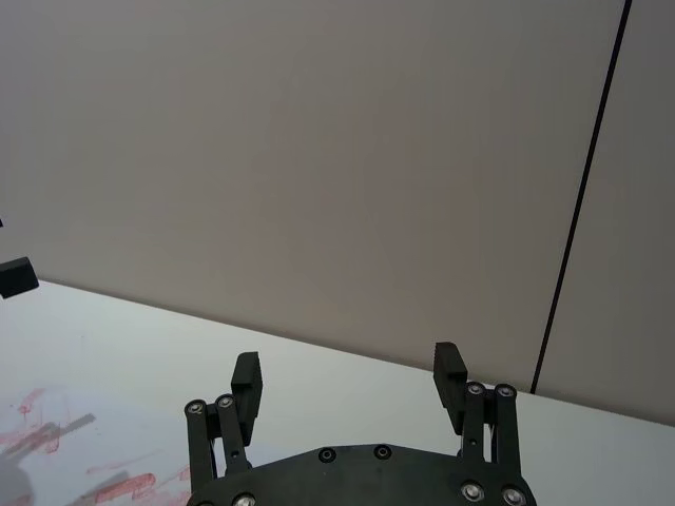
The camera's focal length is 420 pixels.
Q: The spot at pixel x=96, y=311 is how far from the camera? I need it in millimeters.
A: 546
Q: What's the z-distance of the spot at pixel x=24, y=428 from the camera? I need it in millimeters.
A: 368
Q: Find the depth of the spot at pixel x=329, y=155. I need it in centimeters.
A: 40.1
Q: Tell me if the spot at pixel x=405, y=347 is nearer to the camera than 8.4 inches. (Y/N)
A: N
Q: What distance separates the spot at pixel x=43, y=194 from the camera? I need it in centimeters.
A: 56.3
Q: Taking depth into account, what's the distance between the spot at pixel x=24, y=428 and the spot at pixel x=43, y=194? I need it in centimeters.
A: 33.0
